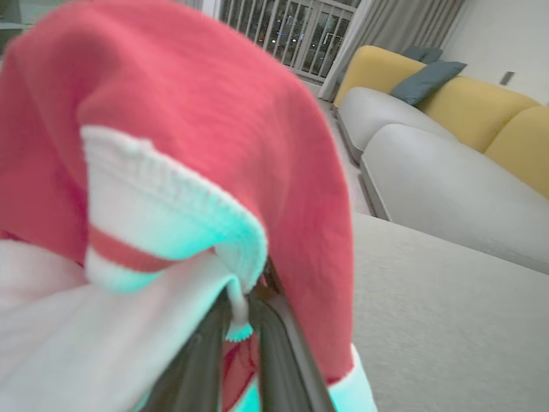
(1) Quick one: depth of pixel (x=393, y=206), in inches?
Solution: Around 45.8 inches
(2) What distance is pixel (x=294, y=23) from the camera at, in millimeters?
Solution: Around 3722 millimeters
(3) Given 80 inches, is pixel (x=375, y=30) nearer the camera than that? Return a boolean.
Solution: False
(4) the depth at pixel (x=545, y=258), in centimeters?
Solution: Around 70.9 centimeters
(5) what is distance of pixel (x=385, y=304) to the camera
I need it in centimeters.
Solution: Around 35.9 centimeters
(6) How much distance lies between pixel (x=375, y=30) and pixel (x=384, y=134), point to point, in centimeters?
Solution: Around 258.7 centimeters
